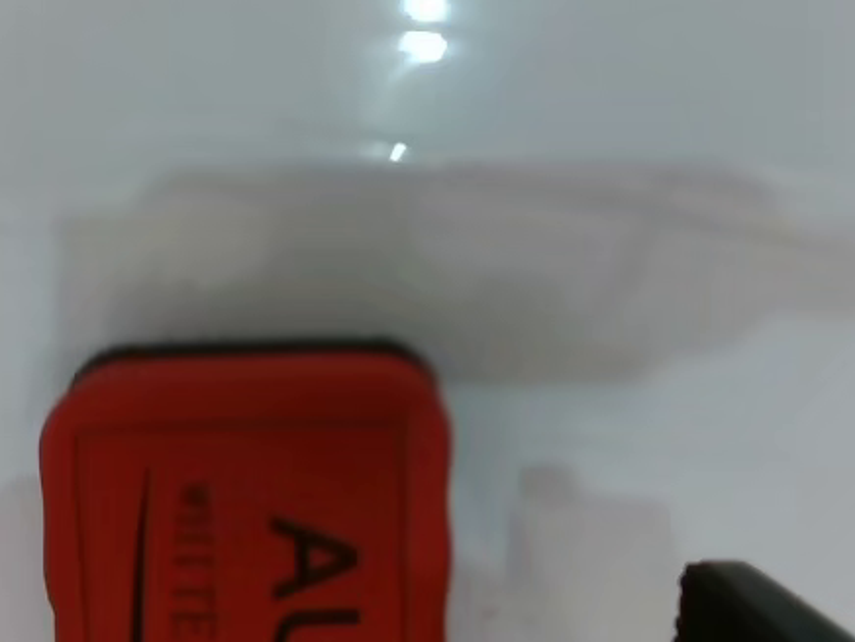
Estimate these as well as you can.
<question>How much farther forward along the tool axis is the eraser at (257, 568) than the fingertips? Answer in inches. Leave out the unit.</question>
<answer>1.1</answer>
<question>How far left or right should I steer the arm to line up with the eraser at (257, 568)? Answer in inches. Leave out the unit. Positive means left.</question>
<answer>0.4</answer>
